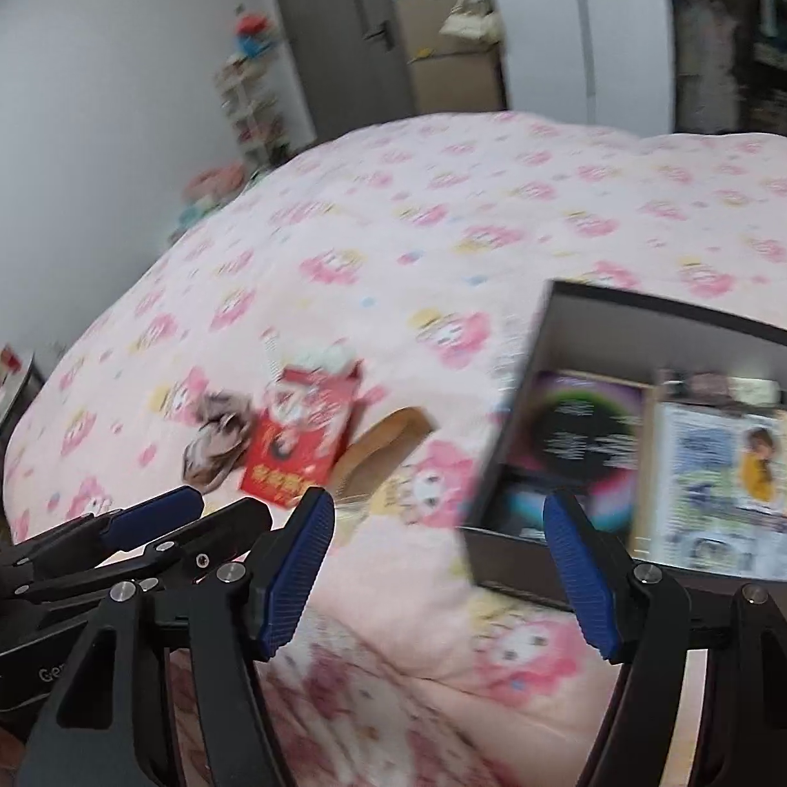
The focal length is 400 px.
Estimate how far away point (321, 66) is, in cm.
194.4
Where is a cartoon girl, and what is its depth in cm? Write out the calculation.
Pixel: (454, 336)
Opposite edges: (417, 338), (486, 341)
Size in pixels = √((486 − 417)² + (341 − 338)²) = 69 px
Physical size ≈ 7.7 cm
Depth = focal length × physical size ÷ size in pixels = 400 × 7.7 ÷ 69 = 44.6 cm
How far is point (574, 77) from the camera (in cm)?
129.1
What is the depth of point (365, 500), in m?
0.325
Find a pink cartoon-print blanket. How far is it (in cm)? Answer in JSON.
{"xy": [414, 240], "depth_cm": 59.0}
